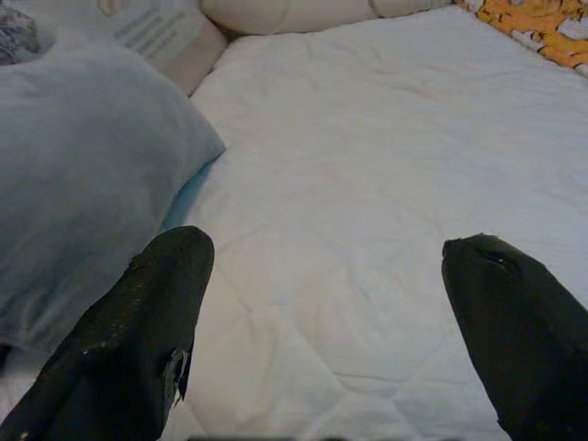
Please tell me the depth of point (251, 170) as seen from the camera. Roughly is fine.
Point (251, 170) sits about 57 cm away.
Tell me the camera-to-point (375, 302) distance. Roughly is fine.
It's roughly 36 cm from the lens.
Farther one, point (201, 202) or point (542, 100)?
Farther: point (542, 100)
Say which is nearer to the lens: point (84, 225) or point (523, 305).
point (523, 305)
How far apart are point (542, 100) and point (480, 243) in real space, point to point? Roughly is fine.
Somewhere around 67 cm.
